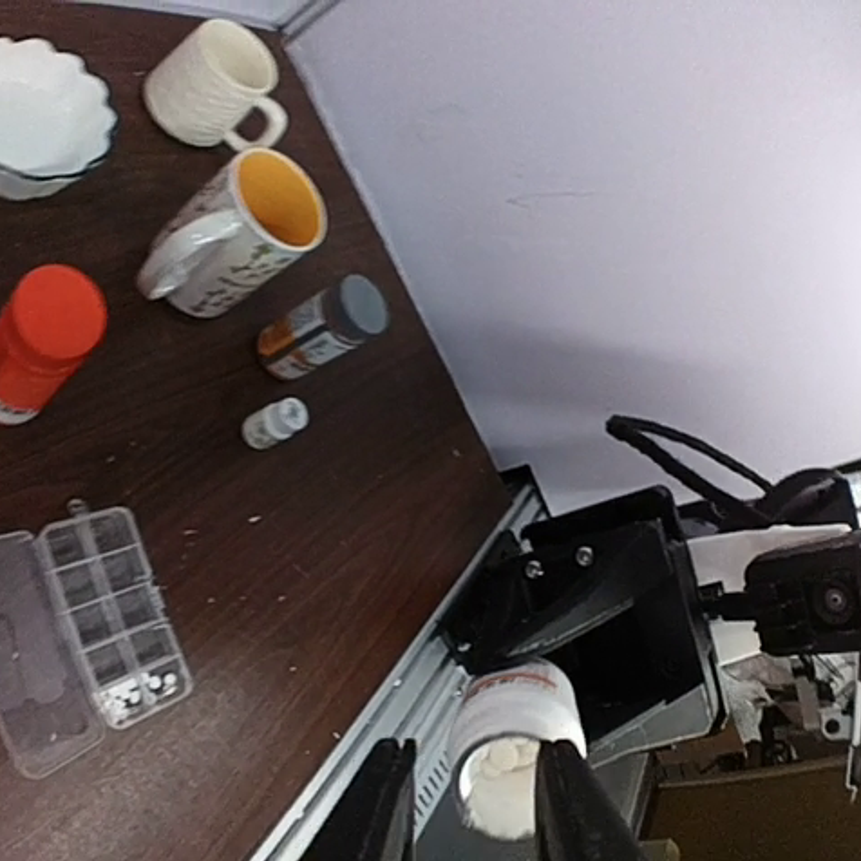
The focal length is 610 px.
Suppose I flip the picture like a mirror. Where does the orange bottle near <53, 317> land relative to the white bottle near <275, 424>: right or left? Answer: Right.
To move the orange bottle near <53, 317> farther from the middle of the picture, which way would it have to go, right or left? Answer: Left.
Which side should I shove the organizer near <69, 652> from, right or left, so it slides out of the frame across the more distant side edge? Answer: Left.
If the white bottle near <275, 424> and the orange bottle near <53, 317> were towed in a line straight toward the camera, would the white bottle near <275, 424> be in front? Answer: No.
